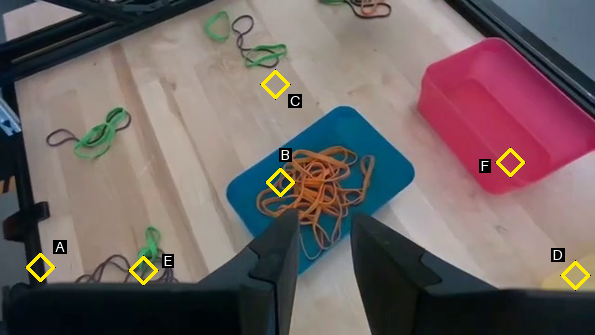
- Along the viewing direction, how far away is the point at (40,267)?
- Roughly 37.7 cm.
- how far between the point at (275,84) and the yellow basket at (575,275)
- About 44.9 cm, straight-line.
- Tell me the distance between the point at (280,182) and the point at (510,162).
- Around 30.5 cm.
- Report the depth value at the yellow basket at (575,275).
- Looks like 33.5 cm.
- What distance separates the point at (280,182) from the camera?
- Looks like 38.9 cm.
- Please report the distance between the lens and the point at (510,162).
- Roughly 39.6 cm.
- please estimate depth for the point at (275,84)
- 47.3 cm, roughly.
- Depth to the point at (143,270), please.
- It's roughly 36.6 cm from the lens.
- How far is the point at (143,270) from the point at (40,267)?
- Somewhere around 13.7 cm.
